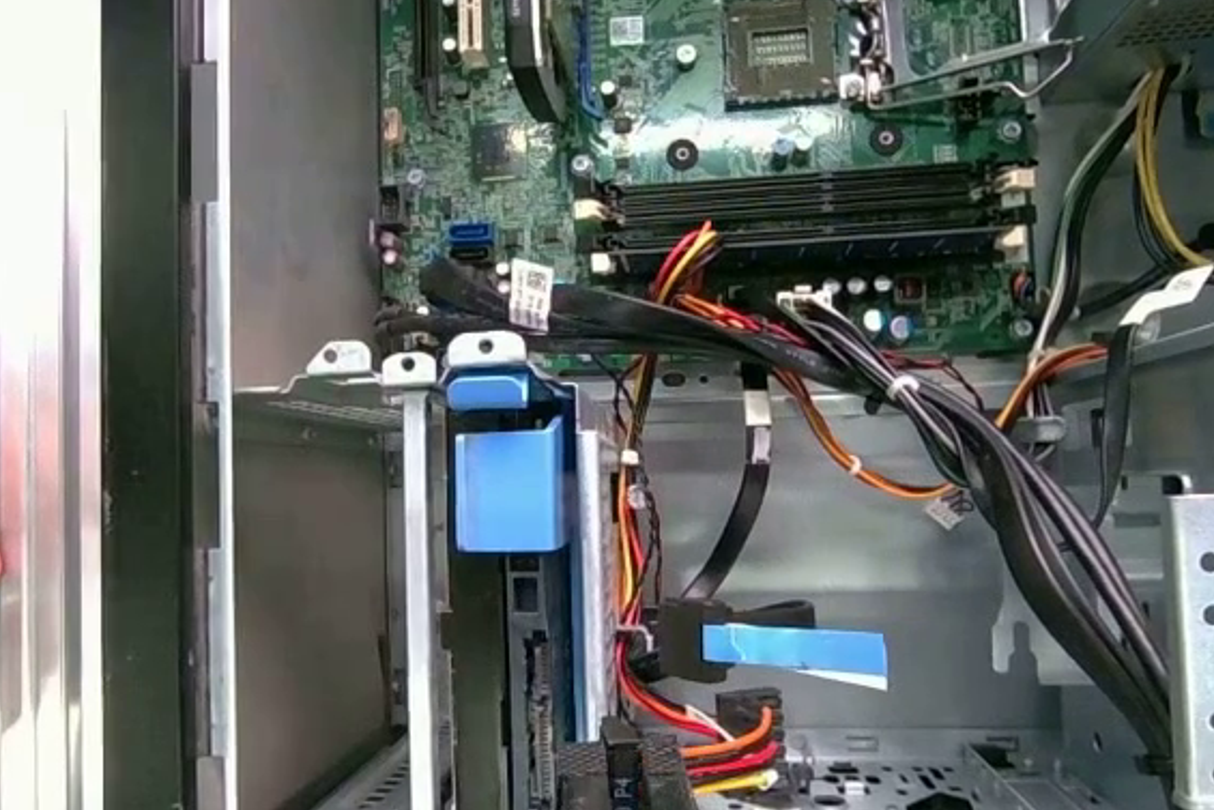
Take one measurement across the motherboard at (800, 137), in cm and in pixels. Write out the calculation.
Real size ≈ 24.3 cm
Edges: (383, 137), (1032, 137)
Apparent size = 1032 − 383 = 649 px
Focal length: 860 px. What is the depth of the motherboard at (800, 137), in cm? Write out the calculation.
Depth = focal length × real size ÷ apparent size = 860 × 24.3 ÷ 649 = 32.2 cm
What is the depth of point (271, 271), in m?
0.247
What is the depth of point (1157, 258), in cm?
27.8
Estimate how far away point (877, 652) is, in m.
0.124
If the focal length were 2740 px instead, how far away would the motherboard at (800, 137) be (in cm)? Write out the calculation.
Depth = focal length × real size ÷ apparent size = 2740 × 24.3 ÷ 649 = 102.6 cm
